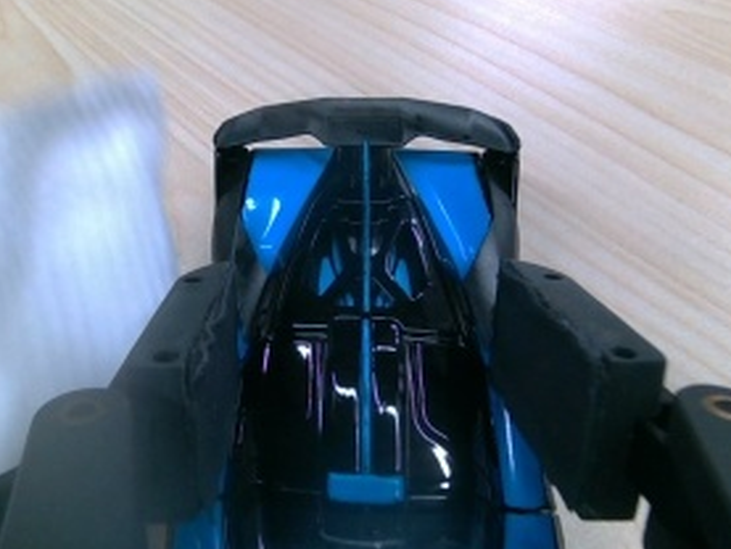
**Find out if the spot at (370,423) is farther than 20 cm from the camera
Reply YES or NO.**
NO

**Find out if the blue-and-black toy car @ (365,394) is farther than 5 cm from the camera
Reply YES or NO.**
YES

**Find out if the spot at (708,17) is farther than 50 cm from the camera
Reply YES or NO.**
NO

